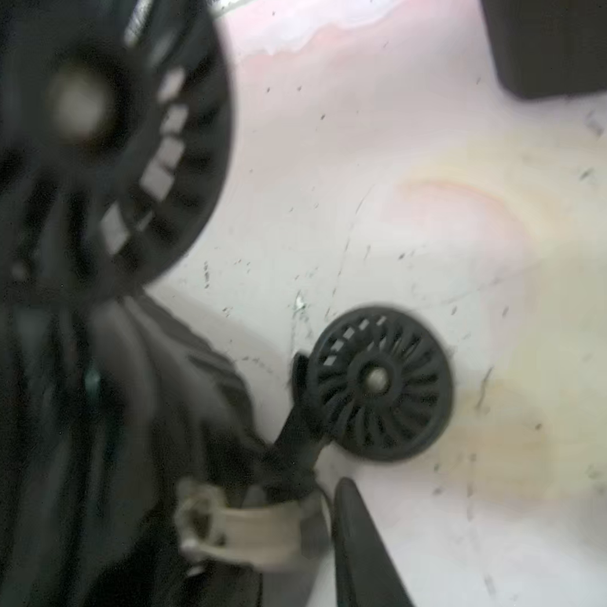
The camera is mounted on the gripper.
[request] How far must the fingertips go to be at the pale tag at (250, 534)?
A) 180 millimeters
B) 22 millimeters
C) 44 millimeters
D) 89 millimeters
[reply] B
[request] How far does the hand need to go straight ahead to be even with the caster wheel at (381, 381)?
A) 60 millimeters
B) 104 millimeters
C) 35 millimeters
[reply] A
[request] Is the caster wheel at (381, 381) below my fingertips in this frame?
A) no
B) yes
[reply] A
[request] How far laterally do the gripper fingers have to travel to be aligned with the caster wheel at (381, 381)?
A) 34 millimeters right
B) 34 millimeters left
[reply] A
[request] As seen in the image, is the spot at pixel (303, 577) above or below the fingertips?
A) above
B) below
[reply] B
